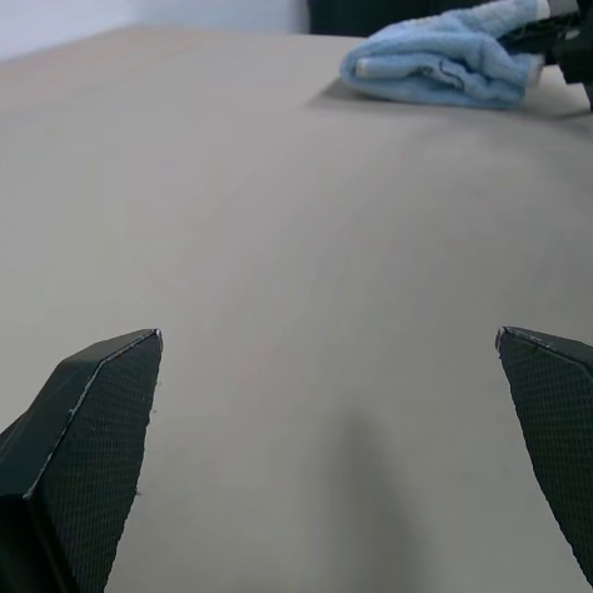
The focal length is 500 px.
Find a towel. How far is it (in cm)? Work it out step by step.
Pixel: (442, 59)
Endpoints: (348, 54), (528, 54)
Size in pixels = 528 - 348 = 180 px
Actual size ~ 13.3 cm
Depth = focal length * actual size / size in pixels = 500 * 13.3 / 180 = 36.9 cm
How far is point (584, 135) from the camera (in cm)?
32.7
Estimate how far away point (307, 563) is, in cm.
11.1
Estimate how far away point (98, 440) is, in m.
0.071
